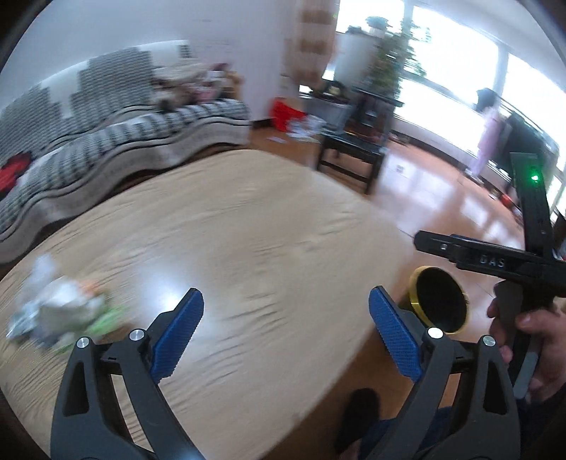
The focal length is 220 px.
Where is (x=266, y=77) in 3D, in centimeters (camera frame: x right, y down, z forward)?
(-16.7, -148.8, 176.3)

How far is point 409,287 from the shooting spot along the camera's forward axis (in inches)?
21.12

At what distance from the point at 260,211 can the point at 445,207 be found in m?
1.714

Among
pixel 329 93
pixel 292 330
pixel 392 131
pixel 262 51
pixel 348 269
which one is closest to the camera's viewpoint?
pixel 292 330

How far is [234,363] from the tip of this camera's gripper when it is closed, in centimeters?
14.4

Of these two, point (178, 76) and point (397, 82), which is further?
point (397, 82)

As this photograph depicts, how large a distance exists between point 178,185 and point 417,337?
491mm

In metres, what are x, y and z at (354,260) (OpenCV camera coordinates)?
(0.112, 0.049, 0.333)

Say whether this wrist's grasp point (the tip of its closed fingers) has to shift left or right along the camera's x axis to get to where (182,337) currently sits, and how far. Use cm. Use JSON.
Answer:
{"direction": "left", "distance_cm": 4.4}

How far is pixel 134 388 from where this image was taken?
3.9cm

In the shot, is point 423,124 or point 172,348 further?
point 423,124

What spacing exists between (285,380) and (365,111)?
1.760 meters

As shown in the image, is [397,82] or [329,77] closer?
[397,82]

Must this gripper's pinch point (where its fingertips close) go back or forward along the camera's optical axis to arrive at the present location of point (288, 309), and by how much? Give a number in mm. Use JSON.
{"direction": "forward", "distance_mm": 131}

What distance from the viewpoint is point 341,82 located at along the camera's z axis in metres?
2.255

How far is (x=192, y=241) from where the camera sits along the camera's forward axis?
0.327 m

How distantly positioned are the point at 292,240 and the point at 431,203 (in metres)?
1.589

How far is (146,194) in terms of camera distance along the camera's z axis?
406 millimetres

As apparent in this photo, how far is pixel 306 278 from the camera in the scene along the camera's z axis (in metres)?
0.299

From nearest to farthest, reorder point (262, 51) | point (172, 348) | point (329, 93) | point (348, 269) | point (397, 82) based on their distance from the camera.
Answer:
point (172, 348) → point (348, 269) → point (262, 51) → point (397, 82) → point (329, 93)

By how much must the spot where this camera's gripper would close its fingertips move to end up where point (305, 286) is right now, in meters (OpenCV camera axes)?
(0.029, 0.043, 0.159)

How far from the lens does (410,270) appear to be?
2.988ft

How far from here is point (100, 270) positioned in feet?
0.831

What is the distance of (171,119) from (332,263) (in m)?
0.864

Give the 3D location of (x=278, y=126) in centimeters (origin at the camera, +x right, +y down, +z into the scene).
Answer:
(-5.7, -107.4, 211.2)

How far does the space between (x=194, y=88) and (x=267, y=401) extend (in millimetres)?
1205

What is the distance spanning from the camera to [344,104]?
2.139 metres
